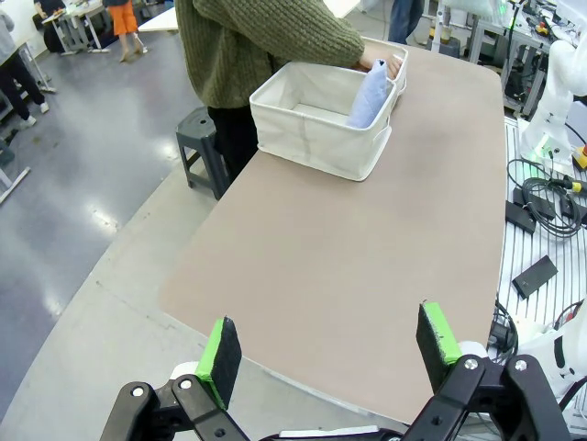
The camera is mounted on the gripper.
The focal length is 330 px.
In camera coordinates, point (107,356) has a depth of 135 cm.
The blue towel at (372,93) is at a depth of 66 cm.
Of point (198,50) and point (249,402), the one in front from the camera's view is point (198,50).
